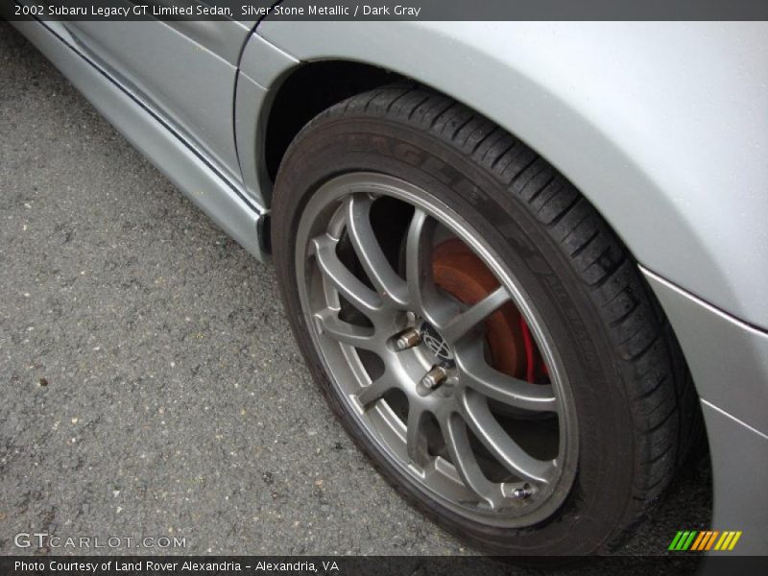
1. Tell me the distance between the camera and the black tire near column 552, row 276. No need to be exact.
approx. 124 cm
